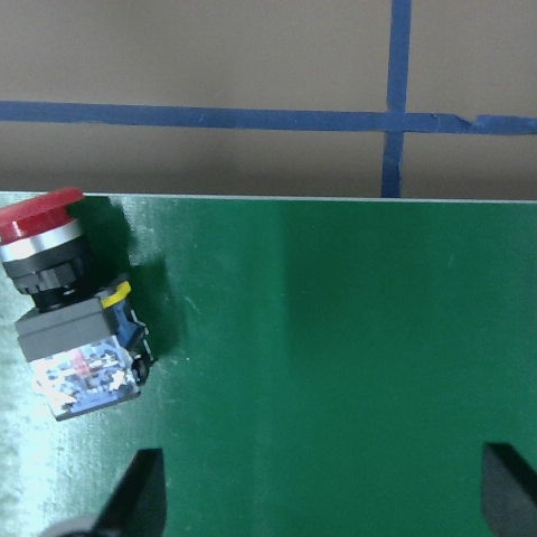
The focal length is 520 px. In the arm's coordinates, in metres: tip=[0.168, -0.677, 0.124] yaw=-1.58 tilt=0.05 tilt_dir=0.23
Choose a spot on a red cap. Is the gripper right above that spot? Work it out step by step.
Red cap: pixel (30, 217)
Where the gripper would land: (312, 407)
Gap right in the picture ≈ -0.099 m
Gap up in the picture ≈ 0.077 m
Picture right, in the arm's axes = (cos(yaw), sin(yaw)) = (cos(-1.58), sin(-1.58)) = (-0.009, -1.000)
Picture up, in the arm's axes = (-sin(yaw), cos(yaw)) = (1.000, -0.009)
Move = gap right × picture right + gap up × picture up = -0.099 × (-0.009, -1.000) + 0.077 × (1.000, -0.009) = (0.078, 0.098) m
New position = tip + move = (0.168, -0.677) + (0.078, 0.098) = (0.246, -0.579) m
Distance to move = √(0.078² + 0.098²) = 0.125 m
Lined up (within 0.02 m)? 0.125 ≥ 0.02, so no
